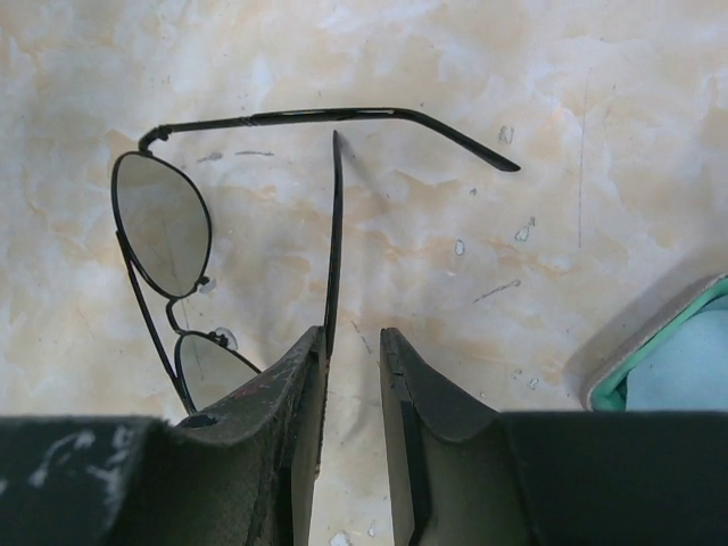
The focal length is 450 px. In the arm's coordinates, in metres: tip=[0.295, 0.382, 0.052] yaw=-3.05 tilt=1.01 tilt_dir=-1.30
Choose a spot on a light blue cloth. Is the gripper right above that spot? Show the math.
Light blue cloth: at (684, 374)
Going straight down, the gripper lands at: (376, 335)
Gap right in the picture ≈ 0.107 m
Gap up in the picture ≈ -0.011 m
Picture right, in the arm's axes = (cos(yaw), sin(yaw)) = (cos(-3.05), sin(-3.05)) = (-0.996, -0.091)
Picture up, in the arm's axes = (-sin(yaw), cos(yaw)) = (0.091, -0.996)
Move = gap right × picture right + gap up × picture up = 0.107 × (-0.996, -0.091) + (-0.011) × (0.091, -0.996) = (-0.108, 0.001) m
New position = tip + move = (0.295, 0.382) + (-0.108, 0.001) = (0.187, 0.383) m
Length of the move = √((-0.108)² + 0.001²) = 0.108 m
Lined up (within 0.02 m)? 0.108 ≥ 0.02, so no
